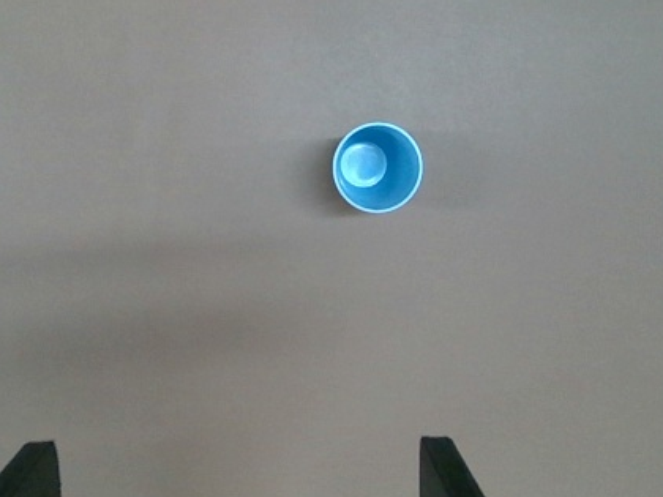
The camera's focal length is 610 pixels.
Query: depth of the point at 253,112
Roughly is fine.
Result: about 63 cm
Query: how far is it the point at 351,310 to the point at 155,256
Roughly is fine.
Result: about 22 cm
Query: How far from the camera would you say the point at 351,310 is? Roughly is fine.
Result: about 67 cm
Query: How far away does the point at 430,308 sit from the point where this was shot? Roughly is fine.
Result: about 67 cm
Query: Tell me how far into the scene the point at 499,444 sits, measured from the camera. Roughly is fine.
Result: about 71 cm
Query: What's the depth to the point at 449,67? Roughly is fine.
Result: about 63 cm
